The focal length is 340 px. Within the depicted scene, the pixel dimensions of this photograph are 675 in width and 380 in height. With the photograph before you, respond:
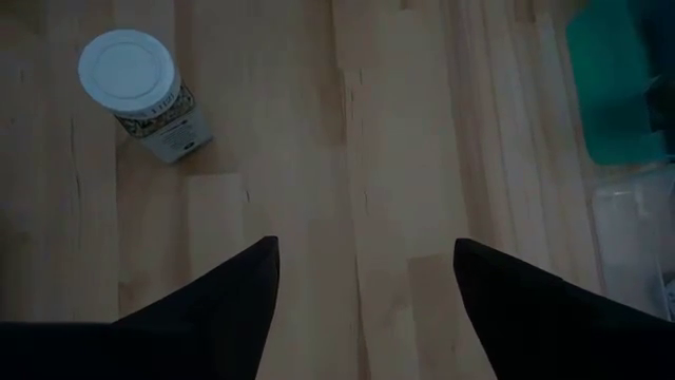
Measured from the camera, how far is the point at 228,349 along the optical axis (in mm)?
69

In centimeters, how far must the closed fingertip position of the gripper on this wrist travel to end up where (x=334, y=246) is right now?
18.6

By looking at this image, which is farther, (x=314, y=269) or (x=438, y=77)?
(x=438, y=77)

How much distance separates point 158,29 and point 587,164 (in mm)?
440

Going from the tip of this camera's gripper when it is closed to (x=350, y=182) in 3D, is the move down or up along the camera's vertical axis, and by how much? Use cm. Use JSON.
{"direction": "up", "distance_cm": 2.7}

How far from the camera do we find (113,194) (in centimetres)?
25.9

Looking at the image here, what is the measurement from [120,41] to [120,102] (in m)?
0.032

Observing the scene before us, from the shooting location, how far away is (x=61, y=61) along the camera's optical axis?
264 millimetres

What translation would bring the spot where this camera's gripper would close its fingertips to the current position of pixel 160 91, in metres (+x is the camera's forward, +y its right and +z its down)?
(0.066, -0.102, -0.070)

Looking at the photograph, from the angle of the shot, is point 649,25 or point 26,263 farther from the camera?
point 649,25

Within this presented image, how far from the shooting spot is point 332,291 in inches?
11.28

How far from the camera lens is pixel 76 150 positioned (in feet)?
0.844

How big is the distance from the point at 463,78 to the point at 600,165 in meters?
0.182

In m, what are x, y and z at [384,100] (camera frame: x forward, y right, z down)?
(0.322, 0.042, -0.085)

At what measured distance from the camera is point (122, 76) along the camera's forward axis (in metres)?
0.171

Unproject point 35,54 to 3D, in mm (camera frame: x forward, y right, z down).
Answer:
(260, -232, -105)

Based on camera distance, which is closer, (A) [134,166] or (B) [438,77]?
(A) [134,166]

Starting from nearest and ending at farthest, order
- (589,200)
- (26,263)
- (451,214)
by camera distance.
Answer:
(26,263), (451,214), (589,200)

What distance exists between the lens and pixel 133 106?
17.1 centimetres

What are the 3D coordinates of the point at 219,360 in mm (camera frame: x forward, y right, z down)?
(65, -23, 32)

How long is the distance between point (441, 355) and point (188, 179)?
26.1 cm

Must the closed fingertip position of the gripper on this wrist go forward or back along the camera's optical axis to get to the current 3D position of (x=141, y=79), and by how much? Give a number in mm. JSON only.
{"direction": "forward", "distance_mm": 64}

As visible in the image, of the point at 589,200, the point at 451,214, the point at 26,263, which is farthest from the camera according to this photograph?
the point at 589,200

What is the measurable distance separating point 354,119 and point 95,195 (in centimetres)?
21.6

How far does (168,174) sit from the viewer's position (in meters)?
0.270

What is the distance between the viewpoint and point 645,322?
0.058 m

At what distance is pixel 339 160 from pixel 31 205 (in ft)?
0.763
